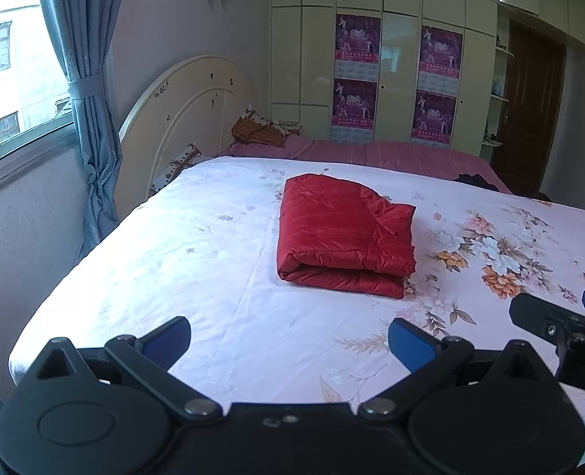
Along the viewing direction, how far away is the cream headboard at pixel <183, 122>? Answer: 142 cm
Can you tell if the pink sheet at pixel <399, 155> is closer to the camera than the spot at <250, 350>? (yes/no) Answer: no
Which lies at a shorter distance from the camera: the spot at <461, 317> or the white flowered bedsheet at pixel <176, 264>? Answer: the spot at <461, 317>
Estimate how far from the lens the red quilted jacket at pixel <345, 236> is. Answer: 46 cm
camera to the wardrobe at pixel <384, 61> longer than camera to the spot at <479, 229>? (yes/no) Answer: yes
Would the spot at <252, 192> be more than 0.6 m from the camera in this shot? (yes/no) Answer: yes
